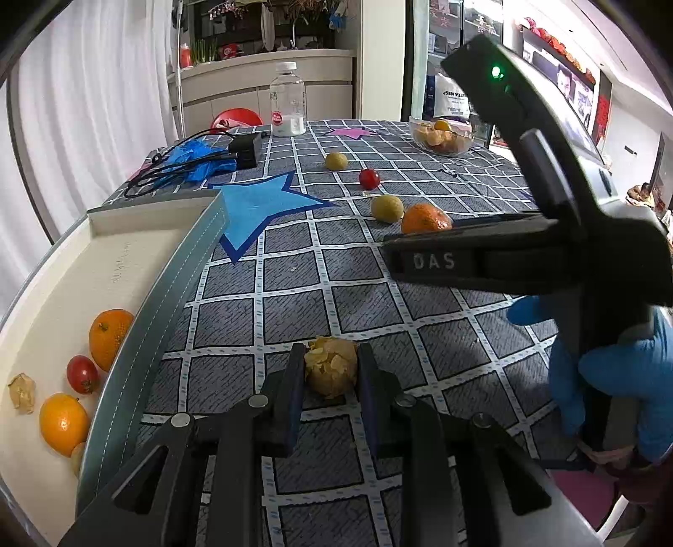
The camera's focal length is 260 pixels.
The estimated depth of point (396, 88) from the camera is 45.7 inches.
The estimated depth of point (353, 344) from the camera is 4.4 inches.
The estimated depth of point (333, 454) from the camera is 3.7 inches.
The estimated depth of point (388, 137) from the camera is 17.2 inches.
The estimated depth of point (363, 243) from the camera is 7.6 inches.
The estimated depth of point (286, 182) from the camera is 10.7 inches.
